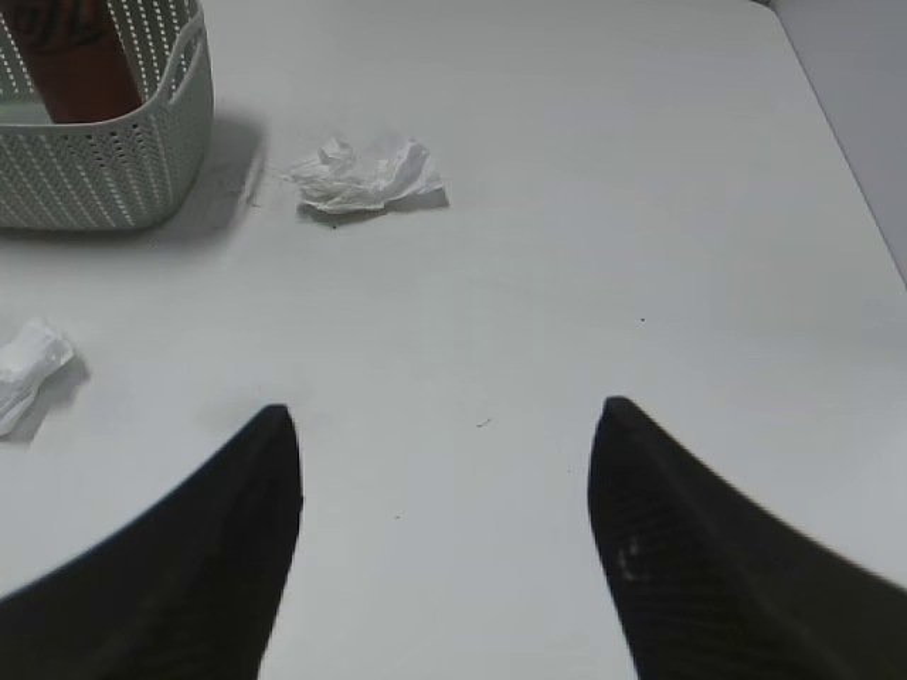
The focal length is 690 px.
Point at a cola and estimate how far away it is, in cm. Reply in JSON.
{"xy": [78, 55], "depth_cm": 37.8}
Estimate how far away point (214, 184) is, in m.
0.47
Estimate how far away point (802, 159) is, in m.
0.50
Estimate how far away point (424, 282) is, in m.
0.42
